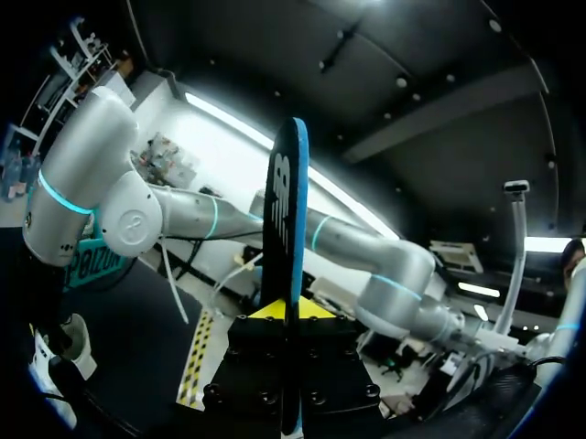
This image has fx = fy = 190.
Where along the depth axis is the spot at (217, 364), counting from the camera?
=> 126.9cm, roughly.
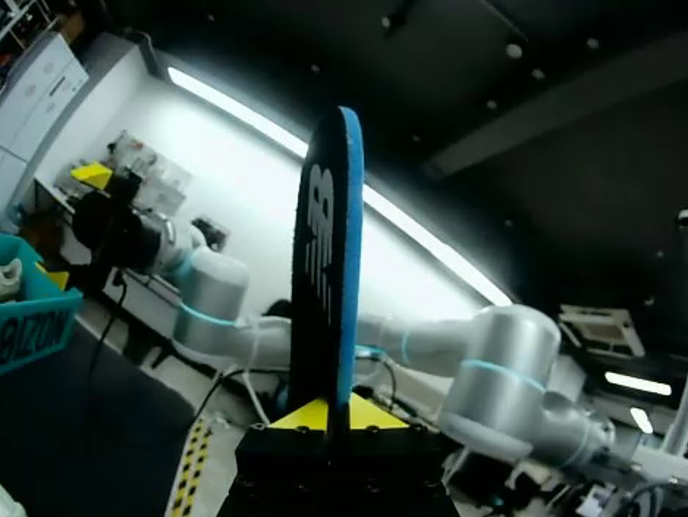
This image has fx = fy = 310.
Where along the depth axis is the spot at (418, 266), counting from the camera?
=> 356.5cm, roughly.
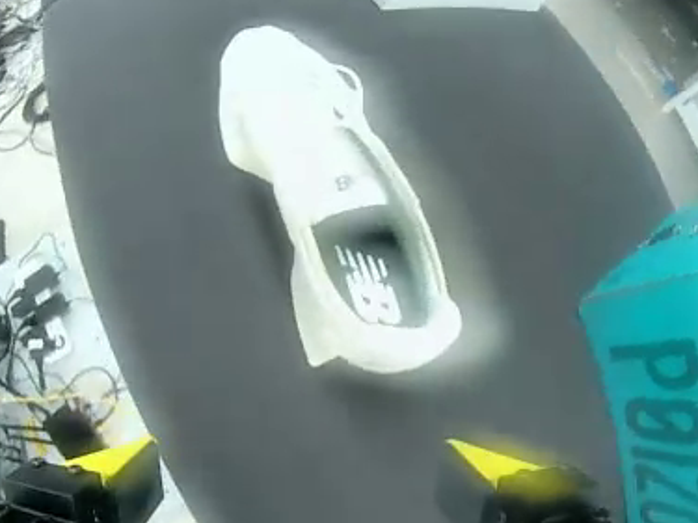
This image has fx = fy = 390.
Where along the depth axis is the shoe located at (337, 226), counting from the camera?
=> 22.0cm, roughly.
